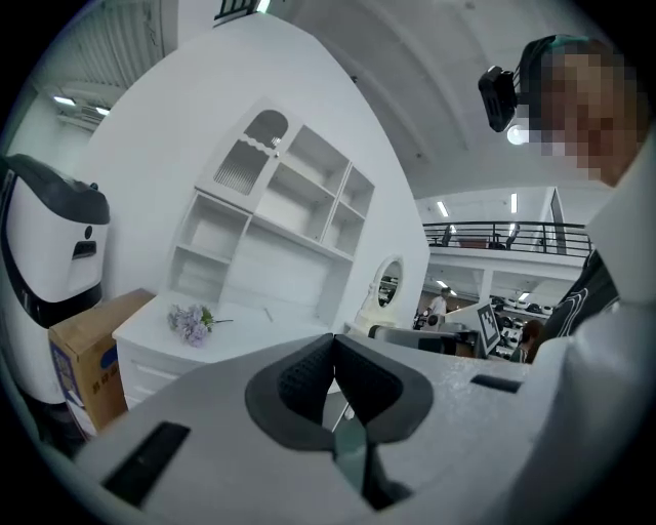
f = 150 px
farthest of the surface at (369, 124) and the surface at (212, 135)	the surface at (369, 124)
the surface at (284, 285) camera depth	104 centimetres
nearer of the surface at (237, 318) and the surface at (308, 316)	the surface at (237, 318)
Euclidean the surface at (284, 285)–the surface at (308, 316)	31 centimetres
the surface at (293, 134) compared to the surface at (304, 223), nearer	the surface at (293, 134)
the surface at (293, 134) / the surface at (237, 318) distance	101 centimetres
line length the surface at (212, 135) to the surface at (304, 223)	81 centimetres
